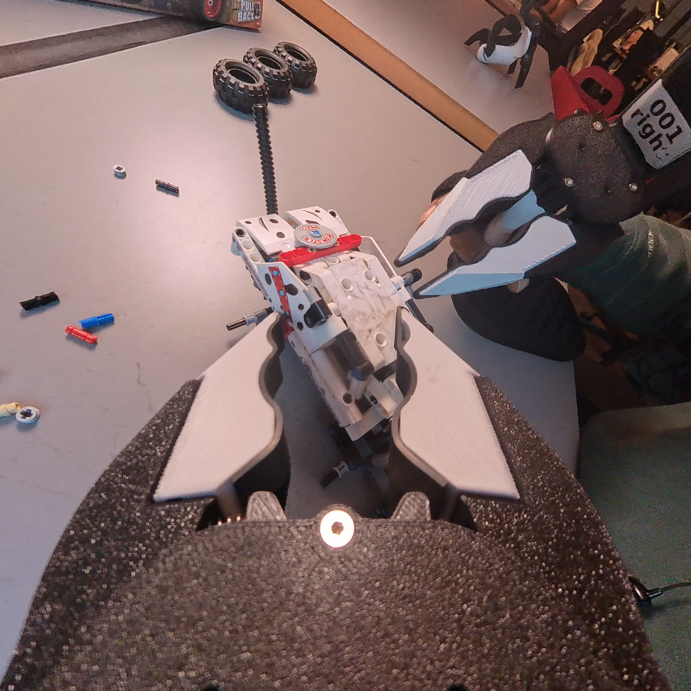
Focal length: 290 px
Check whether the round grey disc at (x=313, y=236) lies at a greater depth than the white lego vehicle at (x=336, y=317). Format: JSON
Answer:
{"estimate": true}
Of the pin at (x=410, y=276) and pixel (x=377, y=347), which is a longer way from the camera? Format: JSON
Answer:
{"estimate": "pin at (x=410, y=276)"}
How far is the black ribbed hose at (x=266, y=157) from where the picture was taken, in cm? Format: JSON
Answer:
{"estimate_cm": 16.3}
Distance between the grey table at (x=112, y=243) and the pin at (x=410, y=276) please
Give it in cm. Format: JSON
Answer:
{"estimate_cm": 20.1}
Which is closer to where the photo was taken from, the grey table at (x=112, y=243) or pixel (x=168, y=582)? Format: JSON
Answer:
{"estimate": "pixel (x=168, y=582)"}
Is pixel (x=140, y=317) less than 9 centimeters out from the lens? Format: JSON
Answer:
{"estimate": false}
